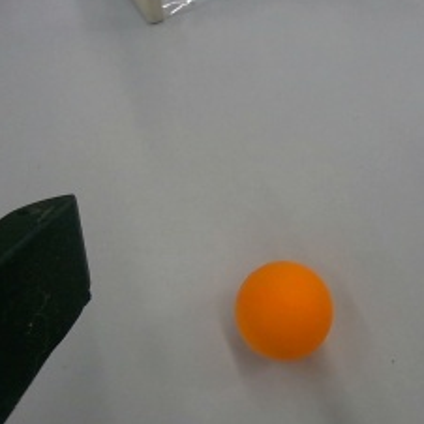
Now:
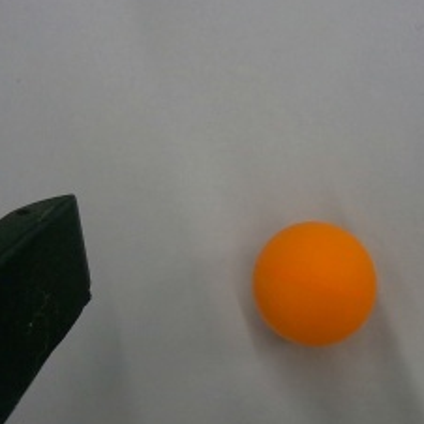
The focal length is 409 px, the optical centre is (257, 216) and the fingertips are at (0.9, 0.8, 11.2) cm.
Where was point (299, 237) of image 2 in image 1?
[272, 272]
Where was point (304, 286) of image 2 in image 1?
[276, 307]
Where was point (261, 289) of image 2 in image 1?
[242, 313]
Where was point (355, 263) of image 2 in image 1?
[318, 293]
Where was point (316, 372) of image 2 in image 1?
[287, 389]
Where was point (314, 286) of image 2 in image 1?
[284, 307]
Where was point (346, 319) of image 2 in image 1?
[310, 334]
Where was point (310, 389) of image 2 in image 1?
[285, 404]
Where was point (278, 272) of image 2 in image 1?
[256, 299]
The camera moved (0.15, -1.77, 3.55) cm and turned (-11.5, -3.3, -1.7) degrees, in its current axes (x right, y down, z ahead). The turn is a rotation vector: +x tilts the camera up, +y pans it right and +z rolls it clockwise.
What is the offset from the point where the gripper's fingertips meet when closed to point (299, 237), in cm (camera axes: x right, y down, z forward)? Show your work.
Match in image 1: (272, 272)
Lens distortion: small
Corrected for the turn = (272, 272) rotated by (11.5, 3.3, 1.7) degrees = (295, 190)
Parallax in y = 190 - 237 = -47 px
Pixels from centre = 190 - 216 = -26 px
Depth = (focal length * move down - pixels from centre * move ahead) / parallax = (409 * (-1.77) - (-26) * 3.55) / (-47) = (-723.93 - (-92.3)) / (-47) = -631.63 / (-47) = 13.4 cm
Right of the camera = (x - centre x) * depth / focal length = (299 - 257) * 13.4 / 409 = 1.4 cm
Down from the camera = (y - centre y) * depth / focal length = (237 - 216) * 13.4 / 409 = 0.7 cm
Offset = (right, down, depth) - fingertips = (1.4, 0.7, 13.4) - (0.9, 0.8, 11.2) = (0.5, -0.1, 2.2) cm
Between the fingers? no
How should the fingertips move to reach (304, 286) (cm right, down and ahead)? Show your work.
Match in image 1: (276, 307)
Lens distortion: small
Corrected for the turn = (276, 307) rotated by (11.5, 3.3, 1.7) degrees = (298, 224)
Parallax in y = 224 - 286 = -62 px
Pixels from centre = 224 - 216 = 8 px
Depth = (focal length * move down - pixels from centre * move ahead) / parallax = (409 * (-1.77) - 8 * 3.55) / (-62) = (-723.93 - 28.4) / (-62) = -752.33 / (-62) = 12.1 cm
Right of the camera = (x - centre x) * depth / focal length = (304 - 257) * 12.1 / 409 = 1.4 cm
Down from the camera = (y - centre y) * depth / focal length = (286 - 216) * 12.1 / 409 = 2.1 cm
Offset = (right, down, depth) - fingertips = (1.4, 2.1, 12.1) - (0.9, 0.8, 11.2) = (0.5, 1.3, 0.9) cm
Between the fingers? maybe
